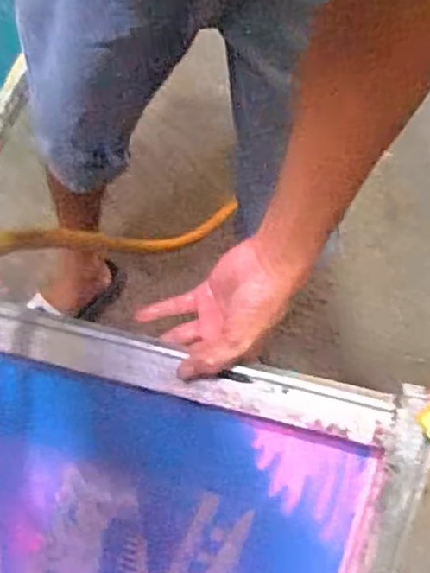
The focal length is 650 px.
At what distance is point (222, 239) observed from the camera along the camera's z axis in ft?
3.843

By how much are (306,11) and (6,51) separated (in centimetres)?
97.6

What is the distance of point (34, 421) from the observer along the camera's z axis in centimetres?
61.1

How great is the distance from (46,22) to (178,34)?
136mm

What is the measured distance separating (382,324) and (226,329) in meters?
0.675

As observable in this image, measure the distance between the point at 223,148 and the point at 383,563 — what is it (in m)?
1.020

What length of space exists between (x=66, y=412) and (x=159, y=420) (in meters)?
0.090

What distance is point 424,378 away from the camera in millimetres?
1081

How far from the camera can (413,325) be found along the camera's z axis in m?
1.139

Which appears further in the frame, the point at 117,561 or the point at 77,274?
the point at 77,274

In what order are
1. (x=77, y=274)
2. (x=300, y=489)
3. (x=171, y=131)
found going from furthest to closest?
(x=171, y=131)
(x=77, y=274)
(x=300, y=489)

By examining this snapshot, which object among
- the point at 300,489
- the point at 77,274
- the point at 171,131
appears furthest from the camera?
the point at 171,131

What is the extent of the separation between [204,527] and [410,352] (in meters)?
0.631

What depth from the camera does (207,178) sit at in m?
1.392

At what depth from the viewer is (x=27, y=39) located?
0.724 metres

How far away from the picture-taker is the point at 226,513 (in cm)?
58.7

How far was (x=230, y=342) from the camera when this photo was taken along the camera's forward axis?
0.521 m

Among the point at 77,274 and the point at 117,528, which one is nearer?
the point at 117,528

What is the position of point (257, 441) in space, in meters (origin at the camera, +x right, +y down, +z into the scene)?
(0.039, 0.140, 0.568)

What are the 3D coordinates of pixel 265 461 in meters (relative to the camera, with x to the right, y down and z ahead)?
(0.046, 0.160, 0.571)

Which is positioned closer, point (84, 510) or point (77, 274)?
point (84, 510)

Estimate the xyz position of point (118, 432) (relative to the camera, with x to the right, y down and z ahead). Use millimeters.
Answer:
(-89, 139, 600)

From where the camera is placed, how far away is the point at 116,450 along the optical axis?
0.603m
